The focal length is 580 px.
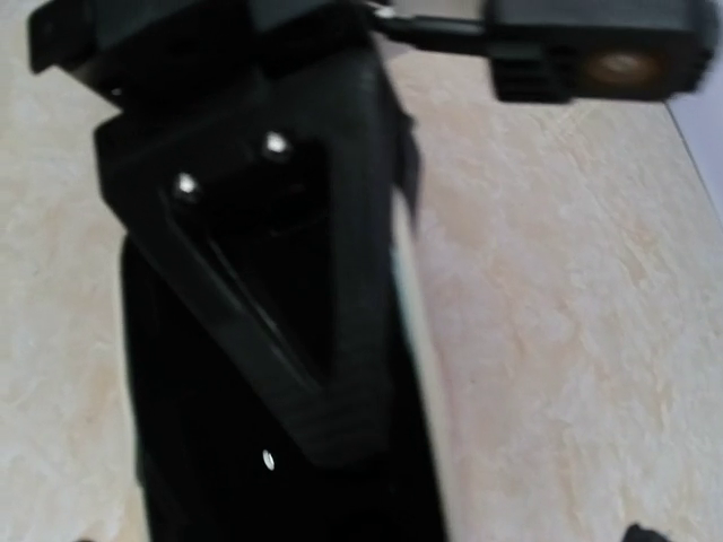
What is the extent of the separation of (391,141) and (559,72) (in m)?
0.046

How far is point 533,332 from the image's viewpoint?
14.65 inches

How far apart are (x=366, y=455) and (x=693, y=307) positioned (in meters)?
0.471

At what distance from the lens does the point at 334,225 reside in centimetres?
11.1

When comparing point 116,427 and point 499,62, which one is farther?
point 116,427

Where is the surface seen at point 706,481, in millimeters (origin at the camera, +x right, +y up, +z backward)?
(265, -159, -381)

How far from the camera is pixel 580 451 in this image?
0.343 meters

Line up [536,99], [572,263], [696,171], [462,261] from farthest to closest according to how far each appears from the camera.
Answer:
[696,171], [572,263], [462,261], [536,99]

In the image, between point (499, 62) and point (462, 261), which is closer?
point (499, 62)

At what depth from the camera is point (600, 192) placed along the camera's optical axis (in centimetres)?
48.5

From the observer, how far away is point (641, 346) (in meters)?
0.415

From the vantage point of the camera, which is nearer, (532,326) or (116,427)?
(116,427)

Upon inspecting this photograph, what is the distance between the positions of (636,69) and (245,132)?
0.090 m

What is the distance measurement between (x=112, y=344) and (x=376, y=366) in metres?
0.188

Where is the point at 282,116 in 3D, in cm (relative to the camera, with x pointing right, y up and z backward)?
(-1.4, 3.0, -11.0)

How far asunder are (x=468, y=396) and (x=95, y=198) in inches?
9.19

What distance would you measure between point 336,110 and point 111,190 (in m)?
0.051

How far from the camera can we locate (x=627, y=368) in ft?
1.300

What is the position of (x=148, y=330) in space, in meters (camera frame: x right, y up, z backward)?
(-0.049, -0.014, -0.131)

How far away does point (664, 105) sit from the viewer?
2.126 ft

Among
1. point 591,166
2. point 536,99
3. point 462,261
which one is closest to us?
point 536,99

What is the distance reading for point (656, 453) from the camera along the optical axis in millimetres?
371

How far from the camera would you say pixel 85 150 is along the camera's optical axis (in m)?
0.295
